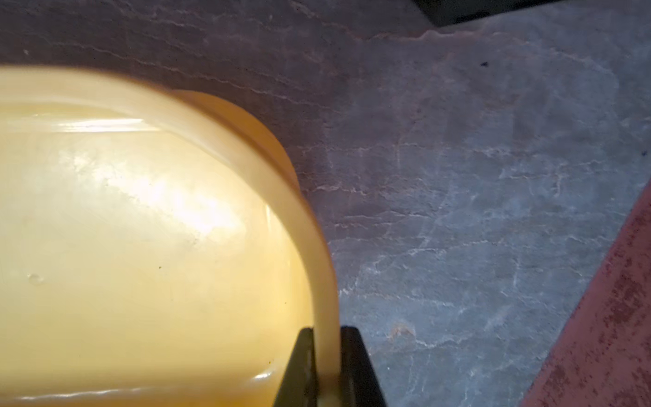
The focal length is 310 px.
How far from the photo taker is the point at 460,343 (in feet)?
0.79

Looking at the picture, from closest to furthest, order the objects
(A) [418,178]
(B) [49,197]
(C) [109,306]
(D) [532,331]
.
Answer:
(B) [49,197], (C) [109,306], (A) [418,178], (D) [532,331]

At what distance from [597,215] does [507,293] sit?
8.3cm

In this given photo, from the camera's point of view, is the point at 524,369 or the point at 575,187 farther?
the point at 524,369

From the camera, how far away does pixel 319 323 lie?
0.08 metres

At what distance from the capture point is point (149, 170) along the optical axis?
0.405 ft

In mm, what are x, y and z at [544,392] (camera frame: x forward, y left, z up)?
(329, -218, -174)

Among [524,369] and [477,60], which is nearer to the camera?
[477,60]

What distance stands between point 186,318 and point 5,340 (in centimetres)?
8.1

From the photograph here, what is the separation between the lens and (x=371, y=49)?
5.98 inches

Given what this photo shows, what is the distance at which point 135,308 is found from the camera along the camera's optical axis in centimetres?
15.2

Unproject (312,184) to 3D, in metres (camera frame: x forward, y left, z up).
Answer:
(0.171, 0.007, 0.010)

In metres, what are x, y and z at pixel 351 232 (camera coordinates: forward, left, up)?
(0.187, -0.015, -0.015)

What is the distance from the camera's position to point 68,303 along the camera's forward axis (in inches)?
5.83

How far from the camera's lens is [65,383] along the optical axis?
0.540 feet

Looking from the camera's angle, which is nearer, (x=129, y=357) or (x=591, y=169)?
(x=129, y=357)

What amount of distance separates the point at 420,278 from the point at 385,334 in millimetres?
43

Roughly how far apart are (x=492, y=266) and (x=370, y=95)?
0.14 meters

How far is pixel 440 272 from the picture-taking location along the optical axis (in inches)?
8.35

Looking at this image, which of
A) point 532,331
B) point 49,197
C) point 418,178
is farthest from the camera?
point 532,331

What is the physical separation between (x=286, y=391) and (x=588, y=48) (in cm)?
23.2

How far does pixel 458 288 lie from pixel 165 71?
0.21m

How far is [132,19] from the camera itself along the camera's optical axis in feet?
0.42
